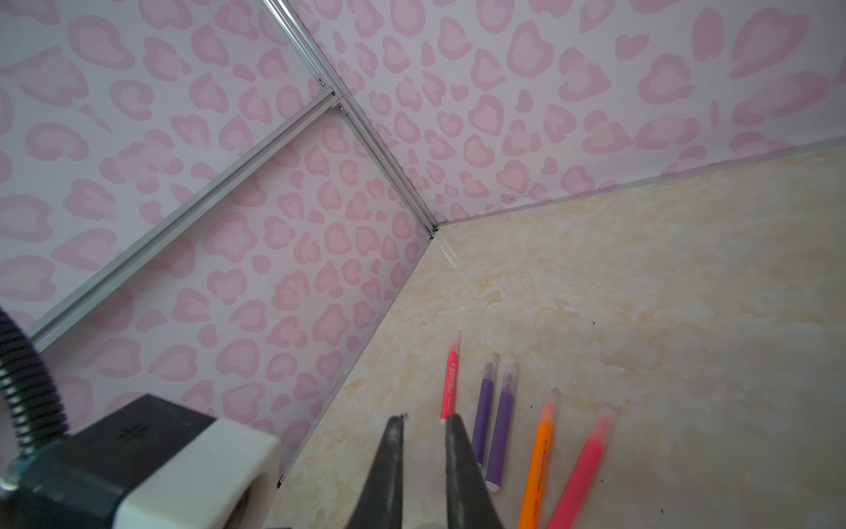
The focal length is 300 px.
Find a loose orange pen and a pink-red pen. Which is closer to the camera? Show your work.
Loose orange pen: pixel (540, 462), depth ~ 29.6 cm
Pink-red pen: pixel (450, 389), depth ~ 42.1 cm
Depths: 29.6 < 42.1
Closer: loose orange pen
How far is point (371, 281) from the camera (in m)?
0.755
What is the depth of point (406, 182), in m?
0.799
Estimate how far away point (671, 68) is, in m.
0.392
